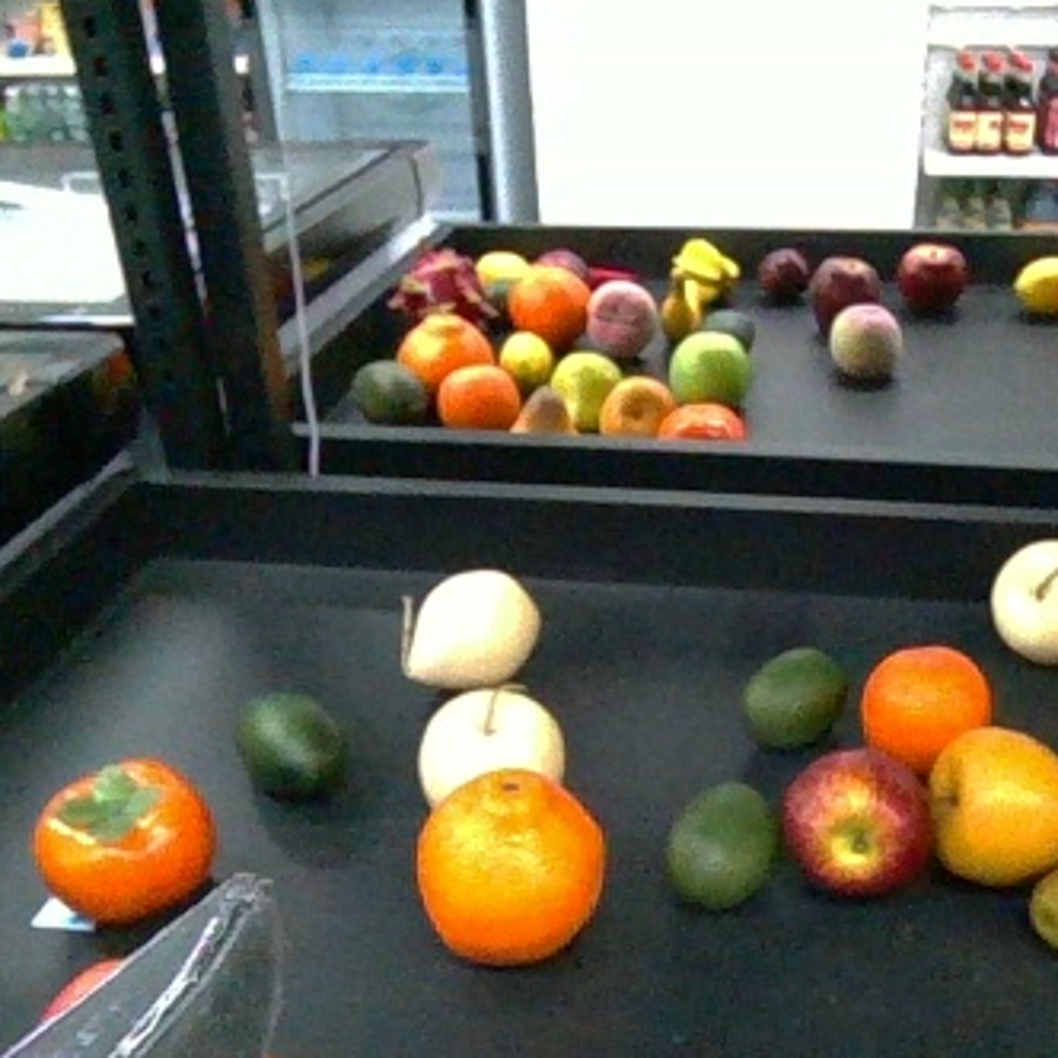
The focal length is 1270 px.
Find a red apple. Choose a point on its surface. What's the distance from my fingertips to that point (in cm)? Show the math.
Where the fingertips would meet: at (781, 925), depth ≈ 10.0 cm
Red apple: at (855, 807), depth ≈ 68.9 cm
Forward = object depth - fingertip depth = 68.9 - 10.0 = 58.9 cm
Right of the fingertips ≈ 8.6 cm
Down from the fingertips ≈ 6.8 cm
Distance = √(forward² + right² + down²) = √(58.9² + 8.6² + 6.8²) = 59.9 cm
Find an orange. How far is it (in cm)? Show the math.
Position in the image: (508, 862)
Opposite edges: (511, 769), (511, 963)
Size in pixels = 963 - 769 = 194 px
Actual size ≈ 9.8 cm
Depth = focal length · actual size / size in pixels = 1270 · 9.8 / 194 = 64.2 cm
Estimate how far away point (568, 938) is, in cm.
68.4
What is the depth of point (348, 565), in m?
1.057
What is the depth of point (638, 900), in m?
0.712
